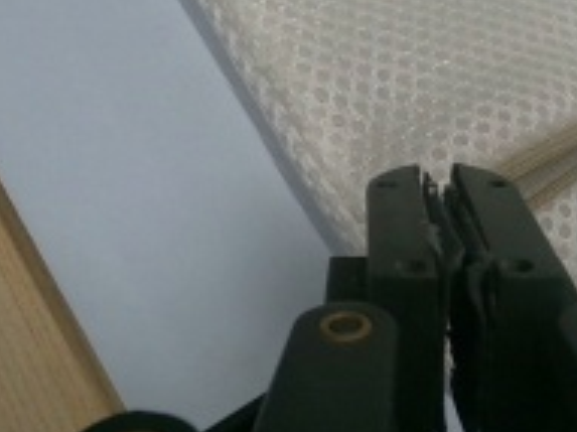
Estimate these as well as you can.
- the spot at column 237, row 309 depth estimate: 13 cm
- the spot at column 339, row 49 depth from viewpoint: 13 cm
- the spot at column 412, row 25 → the spot at column 524, row 361 length: 9 cm
